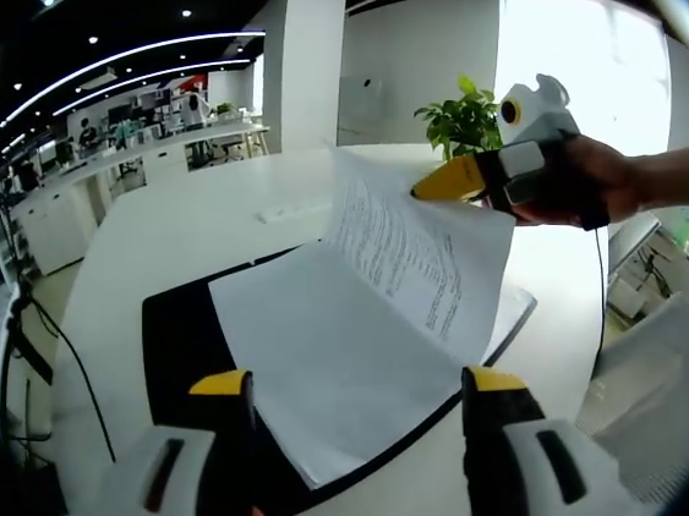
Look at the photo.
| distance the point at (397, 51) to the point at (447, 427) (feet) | 11.4 |
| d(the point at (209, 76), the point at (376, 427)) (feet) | 25.6 |
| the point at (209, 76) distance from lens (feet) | 16.2 |
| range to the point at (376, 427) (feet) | 0.6 |
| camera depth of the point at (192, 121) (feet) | 11.1 |
